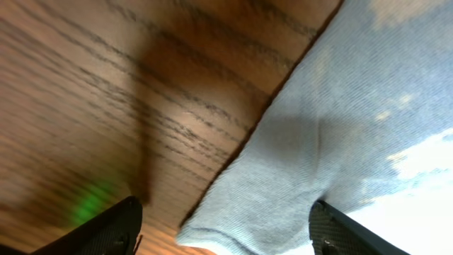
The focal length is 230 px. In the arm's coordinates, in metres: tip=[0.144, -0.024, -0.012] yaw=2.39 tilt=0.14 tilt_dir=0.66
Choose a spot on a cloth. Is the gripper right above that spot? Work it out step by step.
Cloth: pixel (350, 145)
Spot straight below the gripper: (225, 207)
Offset right in the picture ~ 0.041 m
Offset up in the picture ~ 0.034 m
Picture right, in the arm's axes = (cos(yaw), sin(yaw)) = (cos(2.39), sin(2.39)) = (-0.731, 0.683)
Picture up, in the arm's axes = (-sin(yaw), cos(yaw)) = (-0.683, -0.731)
Move = offset right * picture right + offset up * picture up = 0.041 * (-0.731, 0.683) + 0.034 * (-0.683, -0.731) = (-0.053, 0.003) m
Goal = tip + move = (0.144, -0.024) + (-0.053, 0.003) = (0.091, -0.021) m
Length of the move = sqrt((-0.053)**2 + 0.003**2) = 0.053 m
Lined up (within 0.02 m)? 0.053 >= 0.02, so no
